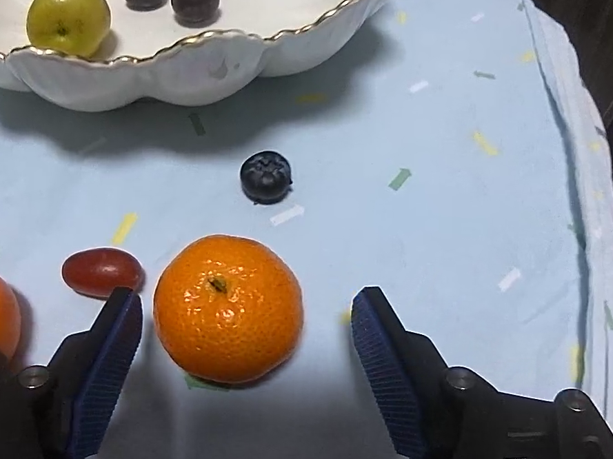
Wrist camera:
What's the z-distance of the green fruit at pixel (69,14) from the camera? -> roughly 7.6 inches
open gripper how much for the blueberry at pixel (265,175)? -> roughly 0.8 inches
Who is nearer to the camera, the blueberry at pixel (265,175) or the red date at pixel (92,271)? -> the red date
How far does the green fruit at pixel (69,14) sit from the blueberry at pixel (265,175)? -> roughly 5.2 inches
